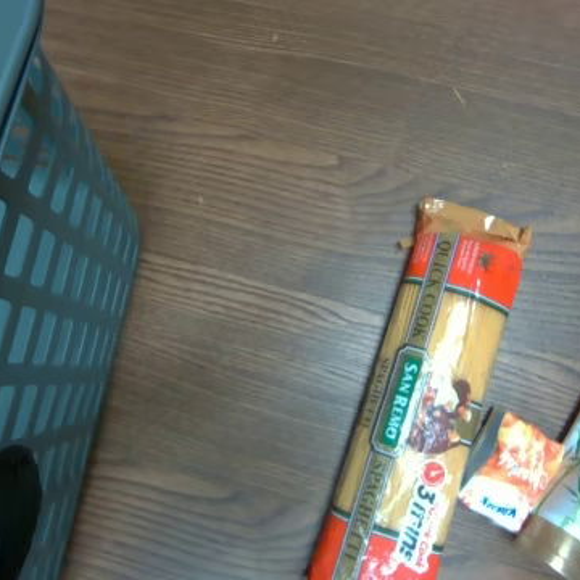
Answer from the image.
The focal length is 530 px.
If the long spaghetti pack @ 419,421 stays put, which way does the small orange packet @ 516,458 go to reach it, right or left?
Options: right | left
left
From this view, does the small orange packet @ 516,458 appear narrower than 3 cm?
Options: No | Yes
No
